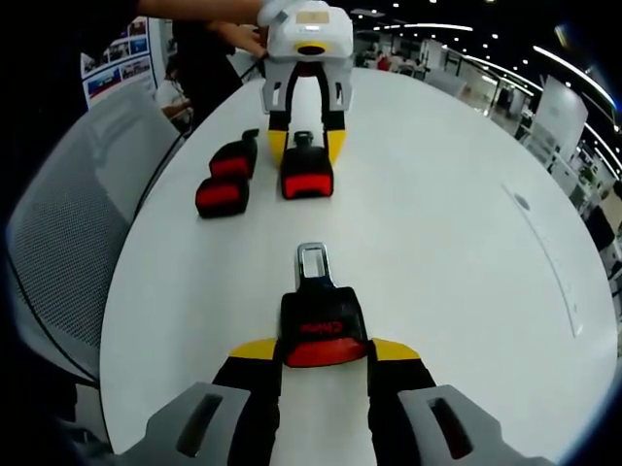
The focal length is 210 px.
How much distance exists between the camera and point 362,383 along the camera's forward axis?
0.108 meters

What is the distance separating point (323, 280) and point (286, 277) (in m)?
0.029

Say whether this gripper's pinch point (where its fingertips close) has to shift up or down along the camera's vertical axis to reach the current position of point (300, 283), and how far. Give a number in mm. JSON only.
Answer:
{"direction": "up", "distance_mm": 30}

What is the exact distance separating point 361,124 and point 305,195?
0.233m

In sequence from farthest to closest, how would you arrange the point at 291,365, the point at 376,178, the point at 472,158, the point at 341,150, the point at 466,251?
1. the point at 472,158
2. the point at 341,150
3. the point at 376,178
4. the point at 466,251
5. the point at 291,365

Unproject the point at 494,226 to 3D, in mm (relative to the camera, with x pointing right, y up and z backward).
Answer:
(224, 17, -190)

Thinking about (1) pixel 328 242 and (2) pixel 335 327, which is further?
(1) pixel 328 242

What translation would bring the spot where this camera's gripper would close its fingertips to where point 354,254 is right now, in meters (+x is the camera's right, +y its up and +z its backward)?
(0.026, 0.050, -0.041)

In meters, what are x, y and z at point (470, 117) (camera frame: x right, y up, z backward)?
(0.587, 0.470, -0.521)

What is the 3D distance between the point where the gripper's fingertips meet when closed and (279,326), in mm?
31

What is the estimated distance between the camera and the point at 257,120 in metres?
0.348

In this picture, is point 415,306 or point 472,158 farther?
point 472,158

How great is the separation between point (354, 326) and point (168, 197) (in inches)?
10.41

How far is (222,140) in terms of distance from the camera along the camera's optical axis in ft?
0.988

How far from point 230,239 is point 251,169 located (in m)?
0.090

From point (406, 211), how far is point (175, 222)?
25.0cm

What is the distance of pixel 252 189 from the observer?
21.6 centimetres

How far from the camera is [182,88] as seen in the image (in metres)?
0.800

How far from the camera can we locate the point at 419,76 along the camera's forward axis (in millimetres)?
3397

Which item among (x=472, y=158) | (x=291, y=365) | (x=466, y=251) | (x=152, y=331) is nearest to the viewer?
(x=291, y=365)

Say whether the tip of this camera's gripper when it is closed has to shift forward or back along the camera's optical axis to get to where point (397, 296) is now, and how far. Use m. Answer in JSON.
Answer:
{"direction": "forward", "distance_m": 0.020}

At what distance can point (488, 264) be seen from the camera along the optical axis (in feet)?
0.521

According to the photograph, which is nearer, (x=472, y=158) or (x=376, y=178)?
(x=376, y=178)

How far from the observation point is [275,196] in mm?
209

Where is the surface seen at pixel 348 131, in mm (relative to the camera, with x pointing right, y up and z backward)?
(51, 181, -308)

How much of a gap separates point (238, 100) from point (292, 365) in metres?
0.650

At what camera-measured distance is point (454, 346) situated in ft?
0.385
